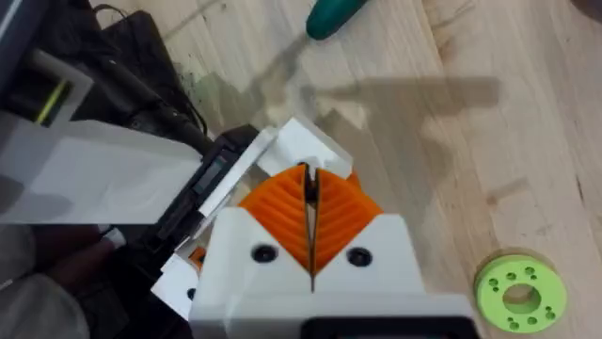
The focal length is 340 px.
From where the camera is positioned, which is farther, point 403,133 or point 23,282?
point 23,282

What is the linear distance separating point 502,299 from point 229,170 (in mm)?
358

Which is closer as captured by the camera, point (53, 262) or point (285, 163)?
point (285, 163)

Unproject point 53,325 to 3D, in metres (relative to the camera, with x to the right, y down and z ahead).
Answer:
(-0.768, 0.490, 1.046)

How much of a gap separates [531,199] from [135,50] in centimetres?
47.5

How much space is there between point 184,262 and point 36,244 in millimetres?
1088

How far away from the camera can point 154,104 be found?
239 millimetres

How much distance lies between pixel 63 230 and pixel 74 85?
1.270 m

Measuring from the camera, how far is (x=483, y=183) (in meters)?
0.375

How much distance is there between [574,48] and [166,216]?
39.7 cm

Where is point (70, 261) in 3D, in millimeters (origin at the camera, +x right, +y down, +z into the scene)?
(-820, 337, 1198)

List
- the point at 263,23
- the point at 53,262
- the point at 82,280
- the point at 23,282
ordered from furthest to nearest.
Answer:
the point at 82,280
the point at 53,262
the point at 23,282
the point at 263,23

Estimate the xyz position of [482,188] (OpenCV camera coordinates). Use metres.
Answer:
(0.194, 0.026, 0.377)

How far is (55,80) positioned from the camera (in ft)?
0.455

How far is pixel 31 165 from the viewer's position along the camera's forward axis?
153 mm

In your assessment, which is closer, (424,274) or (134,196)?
(134,196)

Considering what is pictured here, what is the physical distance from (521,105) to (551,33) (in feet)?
0.237

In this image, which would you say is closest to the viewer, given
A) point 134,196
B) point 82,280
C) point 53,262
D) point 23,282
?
point 134,196

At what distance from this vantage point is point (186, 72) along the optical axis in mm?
415

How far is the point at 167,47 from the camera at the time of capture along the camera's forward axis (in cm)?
41.3

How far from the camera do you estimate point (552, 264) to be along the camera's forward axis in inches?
14.93

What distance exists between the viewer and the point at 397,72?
1.211 ft

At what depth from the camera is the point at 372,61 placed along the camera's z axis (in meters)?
0.372
